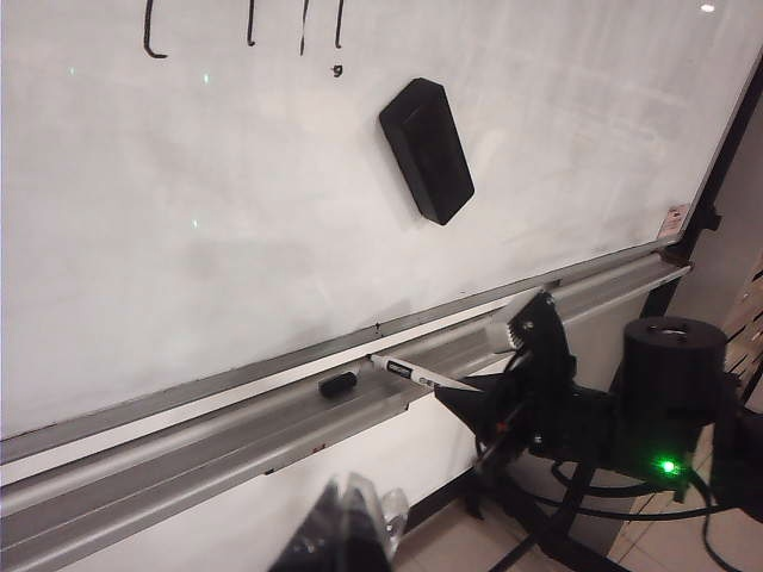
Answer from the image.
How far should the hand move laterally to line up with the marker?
right 1.0 cm

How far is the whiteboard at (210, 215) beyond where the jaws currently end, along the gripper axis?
26.5 cm

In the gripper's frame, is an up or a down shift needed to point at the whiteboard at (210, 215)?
down

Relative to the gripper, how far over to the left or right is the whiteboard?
left 11.1 cm

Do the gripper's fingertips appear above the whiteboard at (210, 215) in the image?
no

